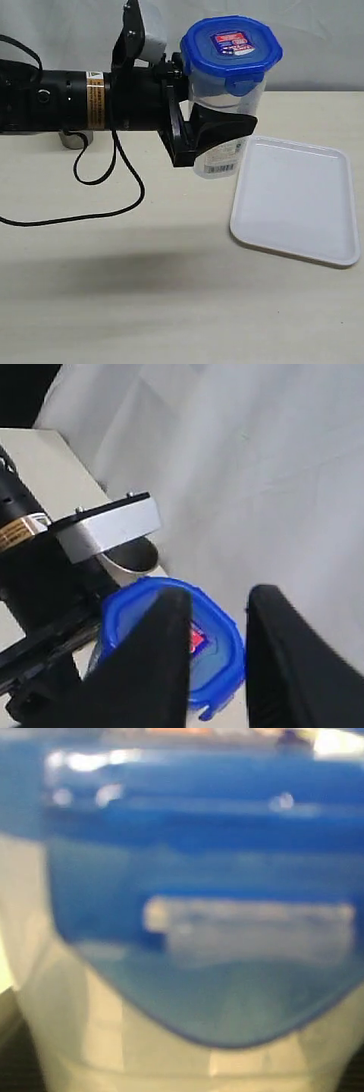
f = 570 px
Does the gap between the lens and pixel (271, 634) exceed 9 in? Yes or no?
Answer:
No
If you measured from the camera, would pixel (305, 406) or pixel (297, 673) be closer?
Answer:
Pixel (297, 673)
Length of the straight line joining pixel (94, 458) and pixel (294, 727)?
Answer:
38.5 in
Pixel (126, 644) further away than pixel (294, 727)? Yes or no?
Answer:
Yes
What is the Euclidean distance between pixel (271, 634) and pixel (297, 673)?
Answer:
0.5 in
Would pixel (94, 458) be farther from the viewpoint than pixel (63, 546)? Yes or no?
Answer:
Yes
How far do you reckon pixel (63, 546) is from pixel (305, 406)?
Answer:
19.6 in
